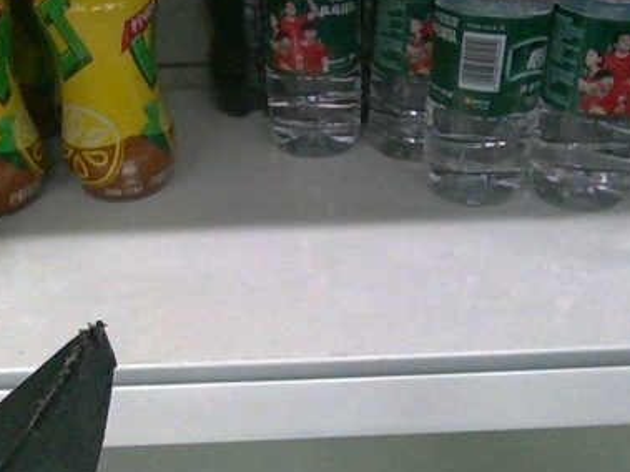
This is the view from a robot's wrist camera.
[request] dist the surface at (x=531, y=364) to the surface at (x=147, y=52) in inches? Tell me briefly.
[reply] About 10.2in.
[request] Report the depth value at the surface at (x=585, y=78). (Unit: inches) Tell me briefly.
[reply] Estimated at 13.8in.
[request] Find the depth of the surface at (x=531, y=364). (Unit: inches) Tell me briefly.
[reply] Roughly 11.8in.
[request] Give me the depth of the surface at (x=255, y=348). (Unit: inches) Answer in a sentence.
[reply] It's roughly 11.9in from the lens.
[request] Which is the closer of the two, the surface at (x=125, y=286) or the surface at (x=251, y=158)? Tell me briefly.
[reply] Looks like the surface at (x=125, y=286).
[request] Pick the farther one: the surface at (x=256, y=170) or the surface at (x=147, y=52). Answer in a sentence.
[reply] The surface at (x=256, y=170) is the farther one.
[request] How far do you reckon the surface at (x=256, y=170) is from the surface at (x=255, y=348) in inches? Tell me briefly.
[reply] Somewhere around 6.7in.
